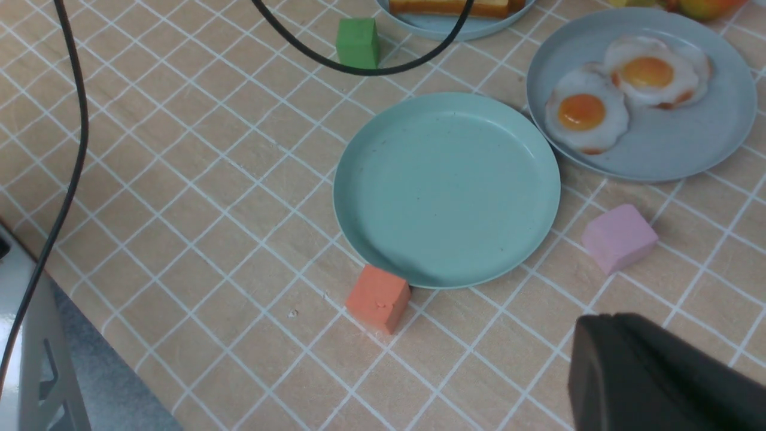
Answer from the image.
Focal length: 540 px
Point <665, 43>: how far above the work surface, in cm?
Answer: 1.8
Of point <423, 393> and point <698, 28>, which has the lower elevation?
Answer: point <423, 393>
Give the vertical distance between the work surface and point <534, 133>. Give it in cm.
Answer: 1.8
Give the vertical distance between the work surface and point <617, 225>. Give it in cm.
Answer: 3.4
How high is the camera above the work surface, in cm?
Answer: 40.7
